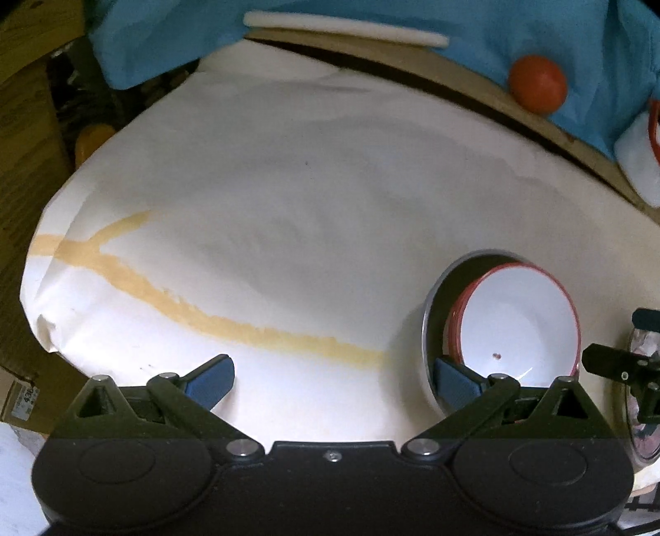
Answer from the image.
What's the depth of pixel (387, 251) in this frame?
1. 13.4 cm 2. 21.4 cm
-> 2.
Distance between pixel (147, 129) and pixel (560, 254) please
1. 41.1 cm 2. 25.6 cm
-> 1.
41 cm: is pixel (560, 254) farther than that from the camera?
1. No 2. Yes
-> 1.
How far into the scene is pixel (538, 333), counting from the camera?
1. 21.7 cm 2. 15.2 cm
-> 2.
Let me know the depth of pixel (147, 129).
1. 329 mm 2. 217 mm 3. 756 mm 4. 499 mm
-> 2.
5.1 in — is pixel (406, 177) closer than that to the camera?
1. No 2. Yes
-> 1.
